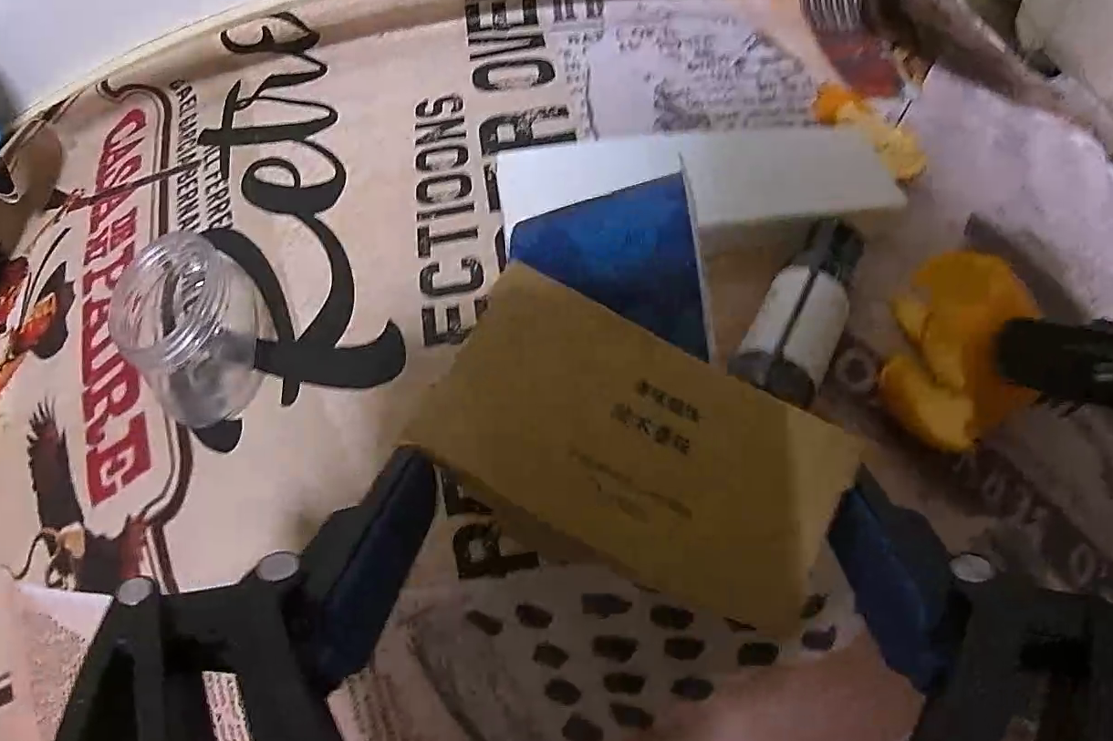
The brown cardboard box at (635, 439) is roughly 4 centimeters across.
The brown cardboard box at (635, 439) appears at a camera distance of 10 centimeters.
